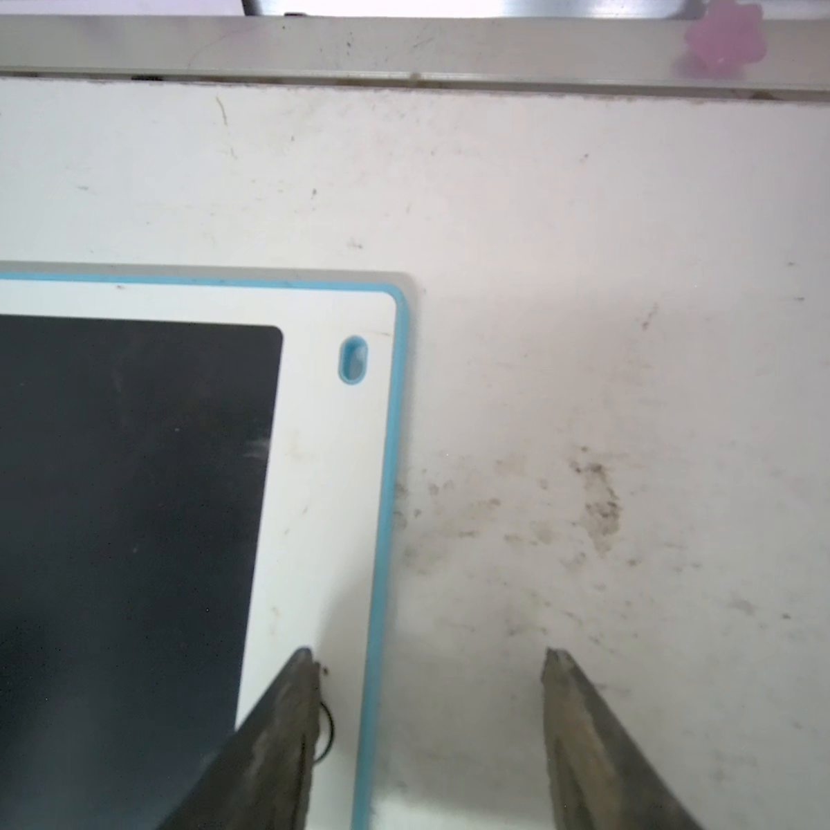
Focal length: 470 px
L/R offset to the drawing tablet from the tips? Left: 3 in.
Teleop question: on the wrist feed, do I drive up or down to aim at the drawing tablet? Up.
